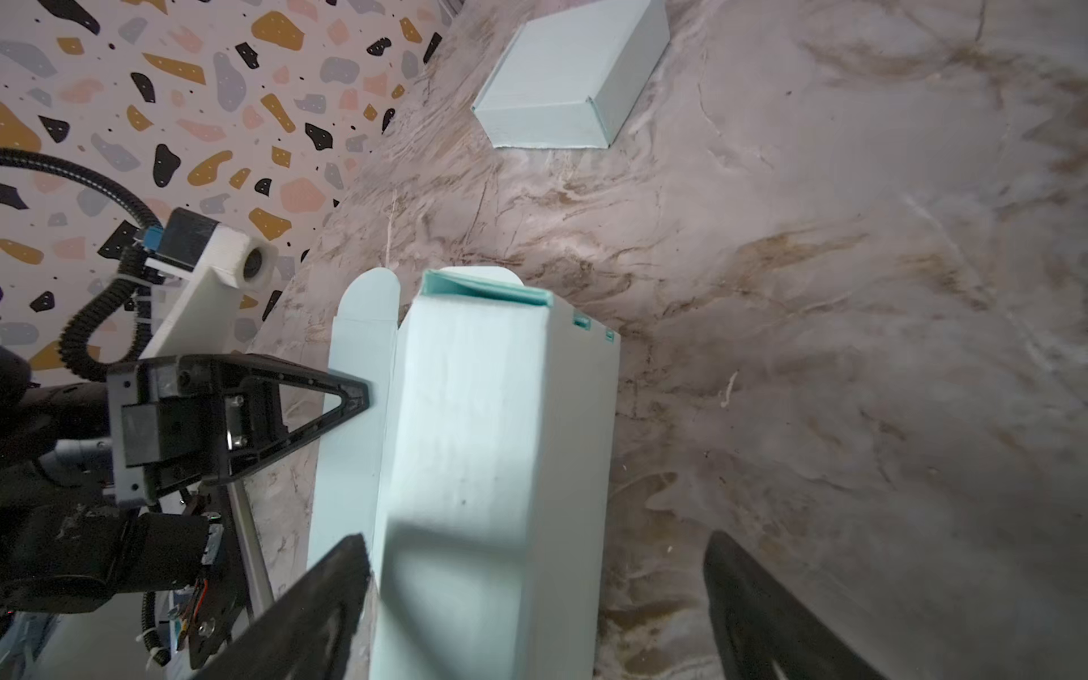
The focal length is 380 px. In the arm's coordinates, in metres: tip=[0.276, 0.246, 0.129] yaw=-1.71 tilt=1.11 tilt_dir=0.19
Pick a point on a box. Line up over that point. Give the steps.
Box: at (572, 72)
Going straight down, the gripper lands at: (663, 566)
Offset right in the picture ≈ 0.000 m
Offset up in the picture ≈ 0.318 m
Picture right, in the arm's axes = (cos(yaw), sin(yaw)) = (cos(-1.71), sin(-1.71)) = (-0.139, -0.990)
Picture up, in the arm's axes = (-sin(yaw), cos(yaw)) = (0.990, -0.139)
Move = offset right · picture right + offset up · picture up = 0.000 · (-0.139, -0.990) + 0.318 · (0.990, -0.139) = (0.315, -0.044) m
Target = tip + move = (0.276, 0.246) + (0.315, -0.044) = (0.591, 0.202) m
Length of the move = √(0.315² + (-0.044)²) = 0.318 m
Lined up before moving (within 0.02 m)? 0.318 ≥ 0.02, so no
